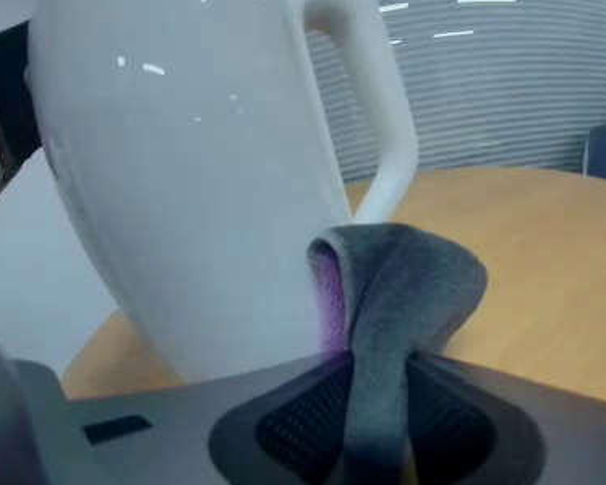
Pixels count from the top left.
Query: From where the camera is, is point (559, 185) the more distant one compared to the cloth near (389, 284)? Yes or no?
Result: yes
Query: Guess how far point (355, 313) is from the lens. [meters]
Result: The depth is 0.106 m.
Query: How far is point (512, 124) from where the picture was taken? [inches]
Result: 18.0 in.
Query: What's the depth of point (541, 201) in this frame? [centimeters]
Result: Close to 25.9 cm.
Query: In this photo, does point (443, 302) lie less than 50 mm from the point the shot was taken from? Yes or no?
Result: no
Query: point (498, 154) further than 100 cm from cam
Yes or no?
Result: no
